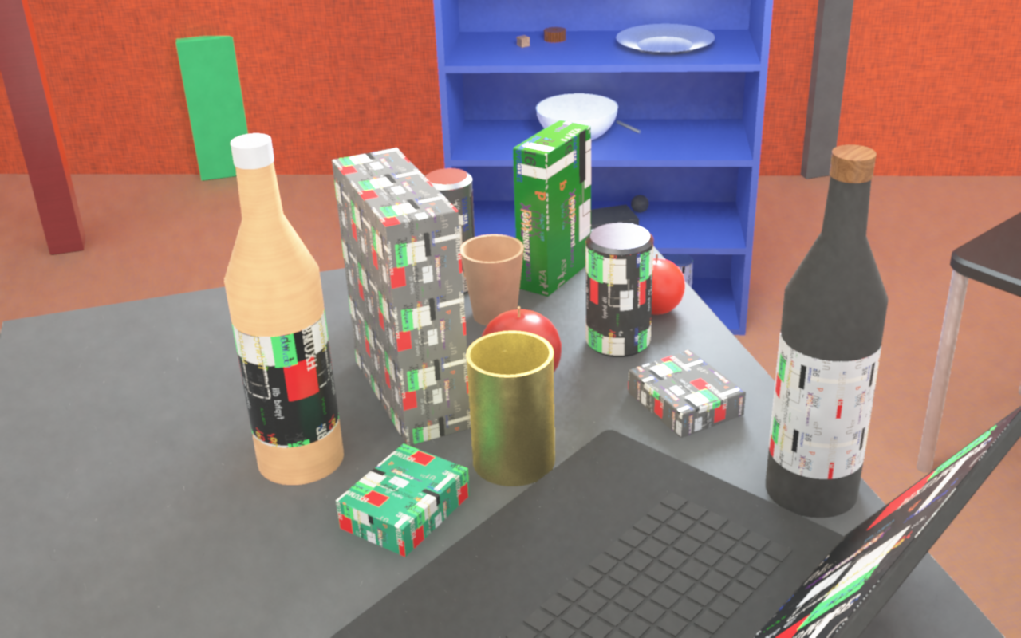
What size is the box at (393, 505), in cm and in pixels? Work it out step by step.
Physical size ≈ 9.4 cm
Opposite edges: (361, 537), (442, 459)
Apparent size = √((442 - 361)² + (537 - 459)²) = 112 px
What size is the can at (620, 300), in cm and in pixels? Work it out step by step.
Physical size ≈ 13.3 cm
Opposite edges: (620, 223), (620, 356)
Apparent size = 356 - 223 = 133 px
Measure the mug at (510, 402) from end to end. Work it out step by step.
Physical size ≈ 13.2 cm
Opposite edges: (509, 331), (512, 485)
Apparent size = √((512 - 509)² + (485 - 331)²) = 154 px
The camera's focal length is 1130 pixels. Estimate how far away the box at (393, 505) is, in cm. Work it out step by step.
Depth = focal length · physical size / apparent size = 1130 · 9.4 / 112 = 94.8 cm
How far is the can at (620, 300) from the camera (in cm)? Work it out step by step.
Depth = focal length · physical size / apparent size = 1130 · 13.3 / 133 = 113.0 cm
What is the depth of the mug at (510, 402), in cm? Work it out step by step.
Depth = focal length · physical size / apparent size = 1130 · 13.2 / 154 = 96.9 cm
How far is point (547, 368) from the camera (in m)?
0.922
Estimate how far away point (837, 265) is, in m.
0.817
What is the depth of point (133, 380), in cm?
112.9
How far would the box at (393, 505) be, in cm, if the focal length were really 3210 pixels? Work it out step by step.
Depth = focal length · physical size / apparent size = 3210 · 9.4 / 112 = 269.4 cm
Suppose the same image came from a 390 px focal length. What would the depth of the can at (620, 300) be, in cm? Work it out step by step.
Depth = focal length · physical size / apparent size = 390 · 13.3 / 133 = 39.0 cm
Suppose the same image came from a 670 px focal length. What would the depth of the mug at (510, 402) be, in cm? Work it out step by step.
Depth = focal length · physical size / apparent size = 670 · 13.2 / 154 = 57.4 cm
